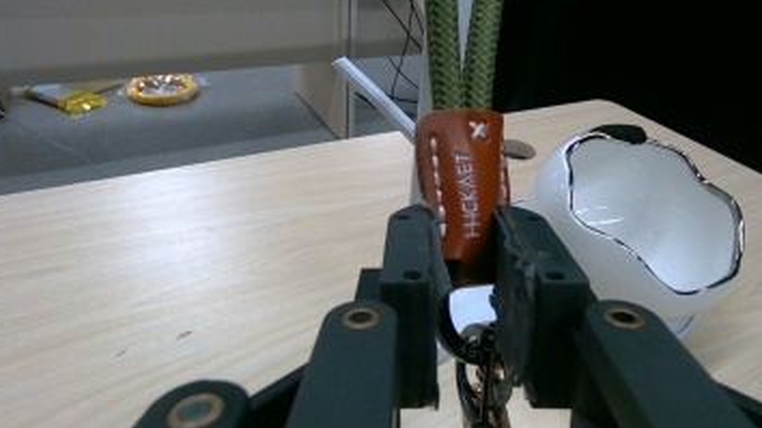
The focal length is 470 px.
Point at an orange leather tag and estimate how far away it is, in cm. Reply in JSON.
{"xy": [461, 173], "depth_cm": 10.8}
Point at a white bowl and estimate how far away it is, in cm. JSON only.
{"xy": [646, 222], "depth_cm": 35.2}
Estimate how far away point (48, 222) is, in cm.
34.6
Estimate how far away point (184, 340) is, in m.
0.27
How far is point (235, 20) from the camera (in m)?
1.44
